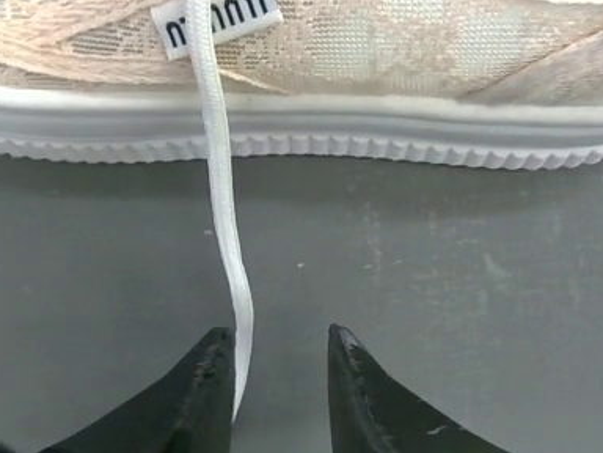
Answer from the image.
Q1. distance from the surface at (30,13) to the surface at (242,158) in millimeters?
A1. 68 mm

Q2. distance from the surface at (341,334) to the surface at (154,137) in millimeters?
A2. 65 mm

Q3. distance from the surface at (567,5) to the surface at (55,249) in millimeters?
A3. 141 mm

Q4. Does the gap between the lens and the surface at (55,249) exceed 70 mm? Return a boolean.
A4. true

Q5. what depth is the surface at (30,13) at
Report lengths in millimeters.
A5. 123 mm

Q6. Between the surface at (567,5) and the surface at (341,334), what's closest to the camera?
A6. the surface at (567,5)

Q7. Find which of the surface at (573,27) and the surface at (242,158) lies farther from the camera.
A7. the surface at (242,158)

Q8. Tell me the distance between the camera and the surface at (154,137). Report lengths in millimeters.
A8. 148 mm

